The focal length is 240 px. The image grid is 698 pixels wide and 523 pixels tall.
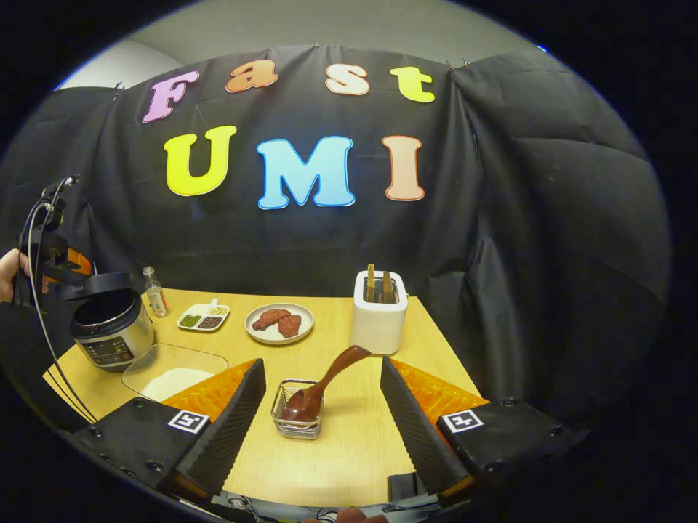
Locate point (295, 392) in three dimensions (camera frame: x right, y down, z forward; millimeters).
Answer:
(-83, 249, 326)

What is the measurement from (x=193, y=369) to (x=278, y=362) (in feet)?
0.716

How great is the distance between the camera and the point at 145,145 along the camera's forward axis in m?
0.603

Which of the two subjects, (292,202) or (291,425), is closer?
(291,425)

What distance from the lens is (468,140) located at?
85.7cm

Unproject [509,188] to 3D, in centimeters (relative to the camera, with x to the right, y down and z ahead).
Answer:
(66.2, -33.4, 73.6)

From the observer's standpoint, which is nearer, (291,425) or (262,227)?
(291,425)

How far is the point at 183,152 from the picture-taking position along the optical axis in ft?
2.180

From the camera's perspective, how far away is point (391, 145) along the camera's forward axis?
0.843 meters

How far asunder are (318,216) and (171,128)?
82.4 centimetres

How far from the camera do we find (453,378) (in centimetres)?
41.7

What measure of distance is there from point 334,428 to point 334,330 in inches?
13.40

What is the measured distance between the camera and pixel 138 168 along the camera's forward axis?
24.73 inches

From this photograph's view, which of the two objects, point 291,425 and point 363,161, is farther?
point 363,161

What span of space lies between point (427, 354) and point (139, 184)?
1.288 meters

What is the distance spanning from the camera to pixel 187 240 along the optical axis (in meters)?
0.792

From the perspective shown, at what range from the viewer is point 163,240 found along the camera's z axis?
0.765 metres

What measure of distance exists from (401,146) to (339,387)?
97.3cm

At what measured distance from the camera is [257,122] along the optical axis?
0.711 meters

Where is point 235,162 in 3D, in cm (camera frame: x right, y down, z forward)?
(-41.9, -43.7, 73.9)

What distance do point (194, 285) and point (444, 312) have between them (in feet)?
3.598
